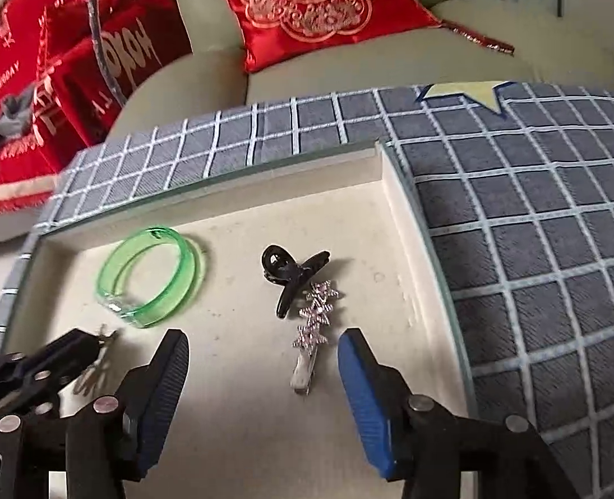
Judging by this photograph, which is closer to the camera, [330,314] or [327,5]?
[330,314]

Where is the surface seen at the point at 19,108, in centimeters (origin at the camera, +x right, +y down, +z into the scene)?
(-95.5, -49.4, 79.5)

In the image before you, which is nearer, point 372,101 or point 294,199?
point 294,199

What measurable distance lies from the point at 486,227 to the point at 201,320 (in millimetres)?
183

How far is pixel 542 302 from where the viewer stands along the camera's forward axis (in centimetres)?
15.9

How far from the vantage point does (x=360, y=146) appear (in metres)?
0.208

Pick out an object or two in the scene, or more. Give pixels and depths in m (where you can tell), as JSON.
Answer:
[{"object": "silver rhinestone hair clip", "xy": [313, 333], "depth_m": 0.172}, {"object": "checked cloth", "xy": [578, 289]}, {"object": "green translucent bracelet", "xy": [181, 283]}, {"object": "shallow cream tray", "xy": [393, 181], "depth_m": 0.195}]

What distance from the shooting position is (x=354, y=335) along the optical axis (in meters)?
0.111

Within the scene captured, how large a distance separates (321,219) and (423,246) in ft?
0.252

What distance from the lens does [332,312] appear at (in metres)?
0.182

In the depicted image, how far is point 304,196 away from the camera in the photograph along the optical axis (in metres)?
0.233

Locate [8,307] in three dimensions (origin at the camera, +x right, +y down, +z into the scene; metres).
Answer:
(-0.287, 0.057, 0.239)

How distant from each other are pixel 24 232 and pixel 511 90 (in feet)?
4.901

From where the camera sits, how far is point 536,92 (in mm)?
257

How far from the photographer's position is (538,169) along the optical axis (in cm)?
21.0

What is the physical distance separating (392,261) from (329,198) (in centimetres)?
6.4

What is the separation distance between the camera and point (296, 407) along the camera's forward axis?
0.510 feet

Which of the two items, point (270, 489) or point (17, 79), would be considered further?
point (17, 79)
